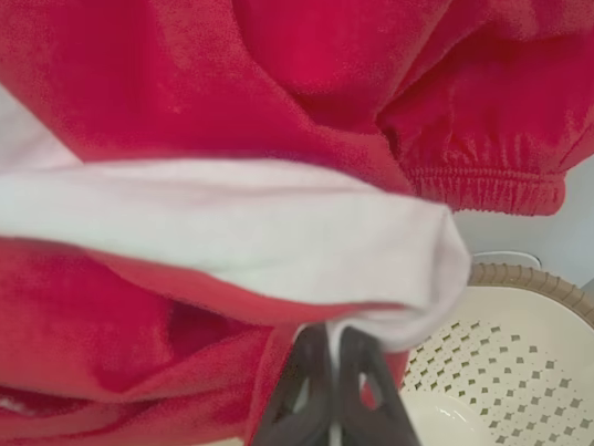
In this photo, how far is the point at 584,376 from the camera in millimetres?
260

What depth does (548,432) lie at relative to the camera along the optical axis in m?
0.287

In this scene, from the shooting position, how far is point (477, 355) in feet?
1.012

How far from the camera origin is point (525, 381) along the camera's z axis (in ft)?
0.957

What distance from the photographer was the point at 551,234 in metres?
0.286

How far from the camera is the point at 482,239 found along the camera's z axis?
0.277 meters

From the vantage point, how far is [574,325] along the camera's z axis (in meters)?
0.254

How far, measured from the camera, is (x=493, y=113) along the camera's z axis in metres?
0.136
